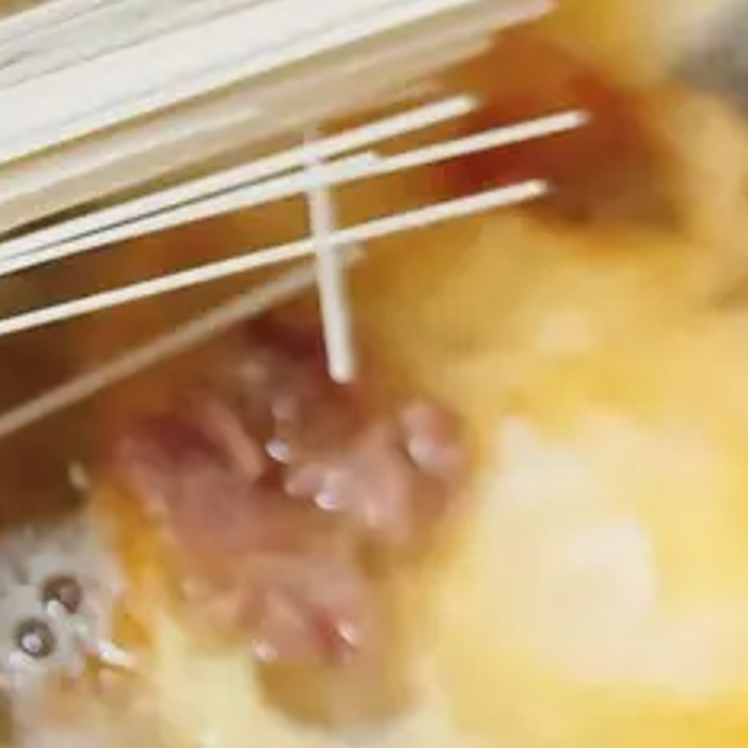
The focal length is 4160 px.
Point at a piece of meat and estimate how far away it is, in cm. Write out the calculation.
Pixel: (295, 509)
Opposite edges: (231, 340), (372, 714)
Size in pixels = sqrt((372 - 231)^2 + (714 - 340)^2) = 400 px
True size: about 3.3 cm
Depth = focal length * true size / size in pixels = 4160 * 3.3 / 400 = 34.3 cm
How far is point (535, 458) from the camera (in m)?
0.34
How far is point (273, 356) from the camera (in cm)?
35.2
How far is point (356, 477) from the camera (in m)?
0.34
